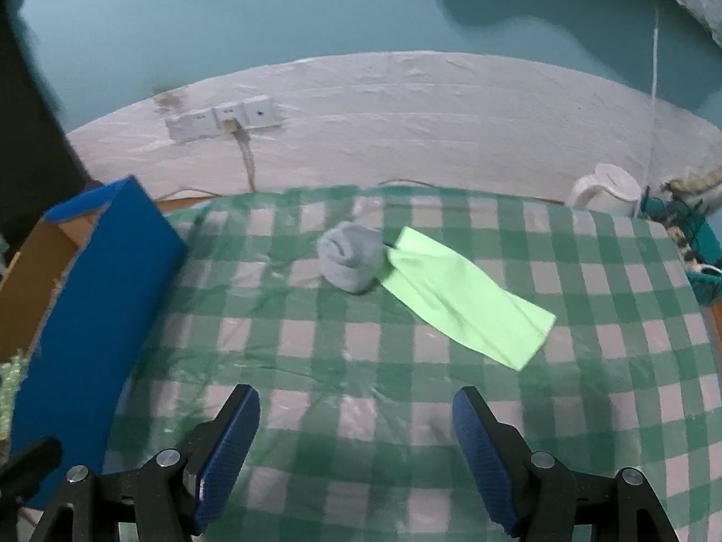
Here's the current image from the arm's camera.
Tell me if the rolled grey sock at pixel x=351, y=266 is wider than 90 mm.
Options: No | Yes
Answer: No
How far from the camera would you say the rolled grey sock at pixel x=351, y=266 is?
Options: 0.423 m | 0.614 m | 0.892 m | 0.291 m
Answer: 0.291 m
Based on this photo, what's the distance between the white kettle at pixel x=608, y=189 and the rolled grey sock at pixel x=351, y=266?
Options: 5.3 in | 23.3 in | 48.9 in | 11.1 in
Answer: 23.3 in
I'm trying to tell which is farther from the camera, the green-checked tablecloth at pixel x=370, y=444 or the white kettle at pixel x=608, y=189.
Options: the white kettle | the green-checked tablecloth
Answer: the white kettle
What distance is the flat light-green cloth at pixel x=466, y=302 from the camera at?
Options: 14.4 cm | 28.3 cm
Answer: 28.3 cm
